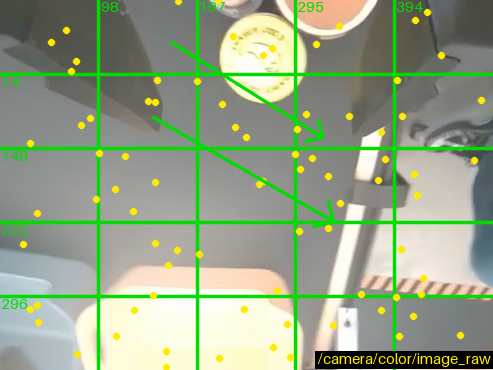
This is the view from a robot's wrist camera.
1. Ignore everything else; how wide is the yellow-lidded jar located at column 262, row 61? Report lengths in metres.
0.049 m
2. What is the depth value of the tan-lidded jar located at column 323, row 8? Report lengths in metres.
0.186 m
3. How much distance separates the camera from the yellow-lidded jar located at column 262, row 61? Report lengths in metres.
0.193 m
